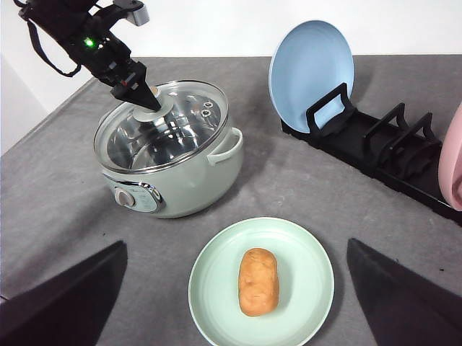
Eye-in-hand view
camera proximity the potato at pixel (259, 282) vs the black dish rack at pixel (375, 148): the potato
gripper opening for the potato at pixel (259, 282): 5.1 cm
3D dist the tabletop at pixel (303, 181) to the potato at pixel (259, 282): 22.6 cm
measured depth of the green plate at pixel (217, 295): 46.2 cm
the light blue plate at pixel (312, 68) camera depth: 62.9 cm
